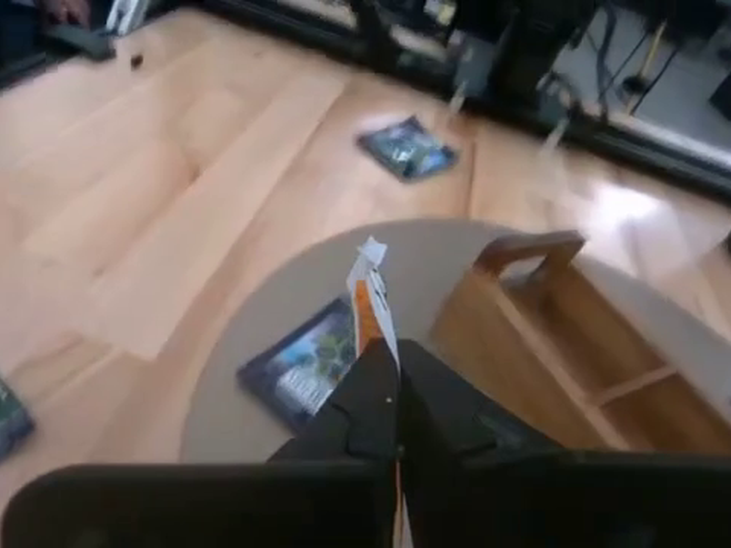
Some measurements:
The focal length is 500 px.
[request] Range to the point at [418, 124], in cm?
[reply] Around 45cm
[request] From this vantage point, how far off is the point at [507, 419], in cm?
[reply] Around 7cm
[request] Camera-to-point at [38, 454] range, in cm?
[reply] Around 17cm
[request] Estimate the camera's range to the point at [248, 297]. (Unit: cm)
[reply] Around 26cm
